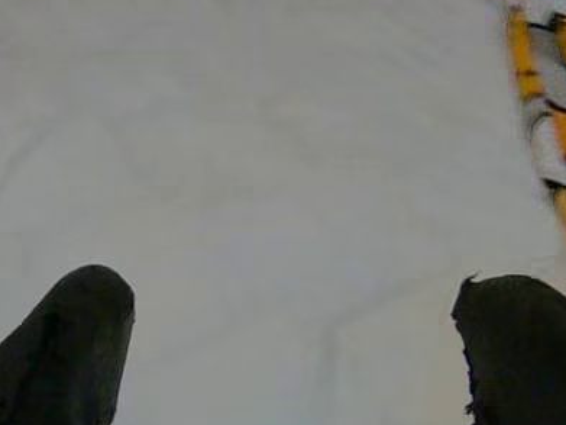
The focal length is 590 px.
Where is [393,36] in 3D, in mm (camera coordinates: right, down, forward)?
(90, -143, 497)

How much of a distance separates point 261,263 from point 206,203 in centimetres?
5.7

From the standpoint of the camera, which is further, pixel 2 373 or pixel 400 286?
pixel 400 286

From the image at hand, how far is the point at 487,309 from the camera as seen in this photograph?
0.093 metres

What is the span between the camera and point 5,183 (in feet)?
1.170

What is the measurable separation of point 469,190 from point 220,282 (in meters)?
0.160

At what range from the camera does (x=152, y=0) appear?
545mm

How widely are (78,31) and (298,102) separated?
0.702 ft

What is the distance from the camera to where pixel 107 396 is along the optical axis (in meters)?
0.087

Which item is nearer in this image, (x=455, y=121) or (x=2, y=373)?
(x=2, y=373)

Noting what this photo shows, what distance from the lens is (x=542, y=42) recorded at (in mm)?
471

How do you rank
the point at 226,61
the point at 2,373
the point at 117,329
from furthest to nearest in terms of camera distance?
1. the point at 226,61
2. the point at 117,329
3. the point at 2,373

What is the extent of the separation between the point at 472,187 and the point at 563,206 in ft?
0.165

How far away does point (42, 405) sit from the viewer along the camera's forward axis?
0.211 ft

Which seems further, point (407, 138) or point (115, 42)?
point (115, 42)

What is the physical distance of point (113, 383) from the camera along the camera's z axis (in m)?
0.092

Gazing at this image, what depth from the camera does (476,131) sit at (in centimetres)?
40.0

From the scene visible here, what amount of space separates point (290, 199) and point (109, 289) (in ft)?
0.850

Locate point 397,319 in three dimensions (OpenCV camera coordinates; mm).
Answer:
(56, 53, 288)

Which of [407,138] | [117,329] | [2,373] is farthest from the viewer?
[407,138]

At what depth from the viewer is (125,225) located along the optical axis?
33.2 centimetres

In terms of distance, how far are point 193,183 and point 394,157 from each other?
12.8cm

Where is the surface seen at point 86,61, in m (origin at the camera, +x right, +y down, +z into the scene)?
(-0.156, -0.118, 0.464)
